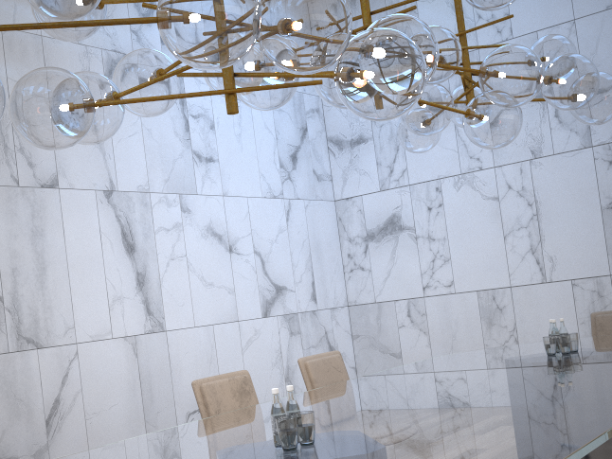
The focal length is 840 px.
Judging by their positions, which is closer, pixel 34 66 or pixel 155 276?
pixel 34 66

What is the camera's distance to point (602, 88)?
14.5 ft

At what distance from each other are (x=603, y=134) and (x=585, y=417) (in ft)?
19.1

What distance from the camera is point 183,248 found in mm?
7743

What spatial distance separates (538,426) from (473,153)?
6.37 m

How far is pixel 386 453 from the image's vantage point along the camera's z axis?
2.65m

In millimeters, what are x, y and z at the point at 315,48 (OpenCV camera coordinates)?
(27, -506, 2385)

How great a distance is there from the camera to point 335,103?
3252 millimetres

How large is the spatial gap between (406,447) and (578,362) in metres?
2.22

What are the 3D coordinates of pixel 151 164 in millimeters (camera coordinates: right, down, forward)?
(-1399, -589, 7580)

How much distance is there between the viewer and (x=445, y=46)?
13.3ft

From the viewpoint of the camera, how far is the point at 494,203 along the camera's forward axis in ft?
28.9

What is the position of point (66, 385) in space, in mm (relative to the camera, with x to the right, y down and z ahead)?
(-1864, 1217, 6438)

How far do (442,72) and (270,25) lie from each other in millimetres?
1892

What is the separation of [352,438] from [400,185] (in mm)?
6610

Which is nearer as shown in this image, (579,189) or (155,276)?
(155,276)

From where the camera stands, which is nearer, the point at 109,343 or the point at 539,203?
the point at 109,343

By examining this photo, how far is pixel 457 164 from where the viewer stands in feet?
29.7

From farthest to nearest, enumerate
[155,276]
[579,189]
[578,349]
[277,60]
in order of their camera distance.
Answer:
1. [579,189]
2. [155,276]
3. [578,349]
4. [277,60]

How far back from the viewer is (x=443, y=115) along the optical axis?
14.2 feet

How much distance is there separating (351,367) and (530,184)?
291 centimetres

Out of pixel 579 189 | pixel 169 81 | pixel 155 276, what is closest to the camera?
pixel 169 81

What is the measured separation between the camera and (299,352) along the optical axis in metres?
8.94
